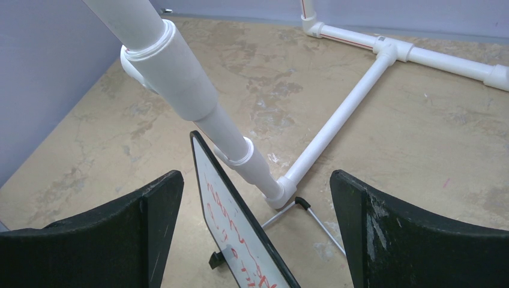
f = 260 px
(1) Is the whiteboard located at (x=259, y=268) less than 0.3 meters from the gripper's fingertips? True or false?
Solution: true
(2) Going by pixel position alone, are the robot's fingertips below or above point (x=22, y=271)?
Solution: above
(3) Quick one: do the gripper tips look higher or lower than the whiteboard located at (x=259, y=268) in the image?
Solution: higher
